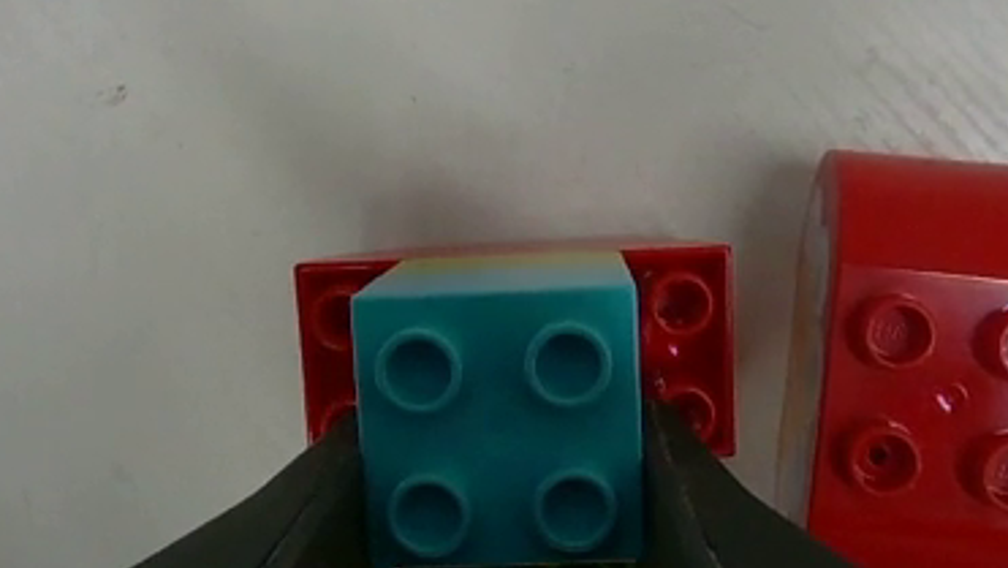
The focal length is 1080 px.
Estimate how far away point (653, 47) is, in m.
0.173
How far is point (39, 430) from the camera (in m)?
0.187
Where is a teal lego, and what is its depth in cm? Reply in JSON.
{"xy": [498, 362], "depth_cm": 12.0}
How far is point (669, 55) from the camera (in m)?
0.173
